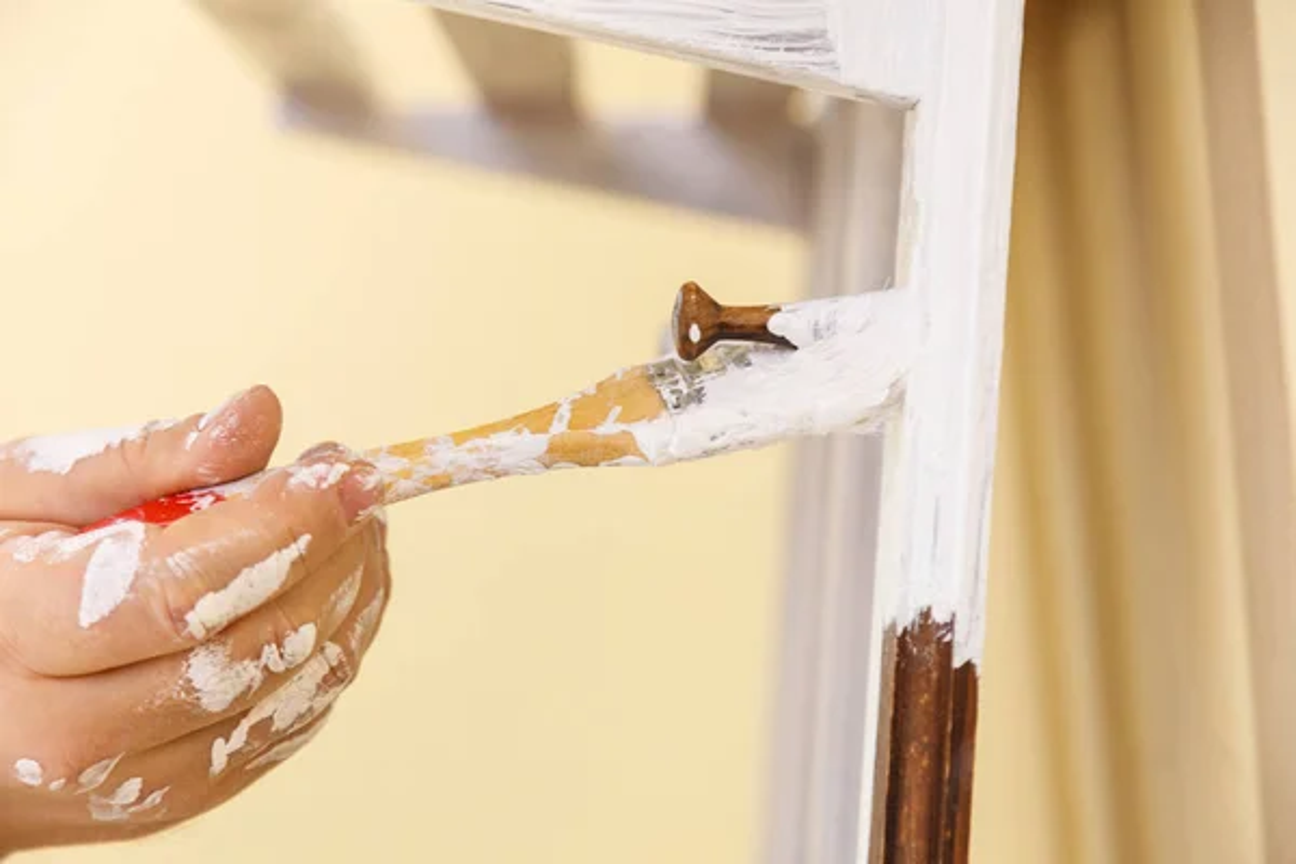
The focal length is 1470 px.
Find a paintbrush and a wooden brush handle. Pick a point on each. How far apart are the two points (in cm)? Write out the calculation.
Paintbrush: pixel (664, 400), depth ≈ 30.2 cm
Wooden brush handle: pixel (480, 450), depth ≈ 30.0 cm
Gap across the image ≈ 3.9 cm
Depth gap = 30.2 - 30.0 = 0.2 cm
Straight-line distance = sqrt(gap across the image^2 + depth gap^2) = sqrt(3.9^2 + 0.2^2) = 3.9 cm
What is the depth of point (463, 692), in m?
0.328
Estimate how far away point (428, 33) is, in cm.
34.2
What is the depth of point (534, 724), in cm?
33.4
